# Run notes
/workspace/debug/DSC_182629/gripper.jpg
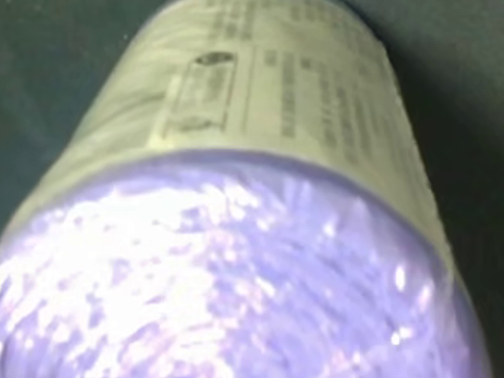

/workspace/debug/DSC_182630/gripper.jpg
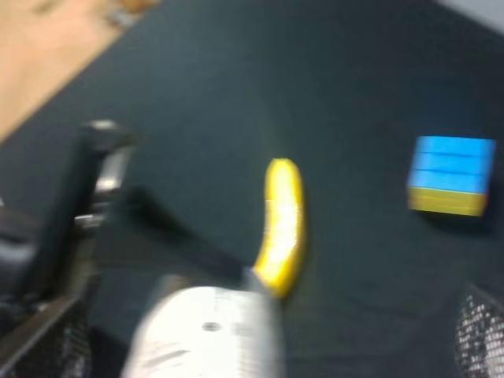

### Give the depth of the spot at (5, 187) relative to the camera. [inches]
roughly 24.4 in

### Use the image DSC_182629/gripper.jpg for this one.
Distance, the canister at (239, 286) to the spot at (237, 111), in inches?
roughly 1.0 in

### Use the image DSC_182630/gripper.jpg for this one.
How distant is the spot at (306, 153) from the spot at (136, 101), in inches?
roughly 9.5 in

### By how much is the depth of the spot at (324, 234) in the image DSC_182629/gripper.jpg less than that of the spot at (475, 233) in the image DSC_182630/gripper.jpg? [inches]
13.4 in

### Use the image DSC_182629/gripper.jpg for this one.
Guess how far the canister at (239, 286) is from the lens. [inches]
roughly 4.1 in

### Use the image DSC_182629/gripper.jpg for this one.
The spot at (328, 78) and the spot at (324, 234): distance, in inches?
roughly 1.8 in

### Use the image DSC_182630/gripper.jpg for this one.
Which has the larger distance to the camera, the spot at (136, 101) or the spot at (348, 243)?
the spot at (136, 101)

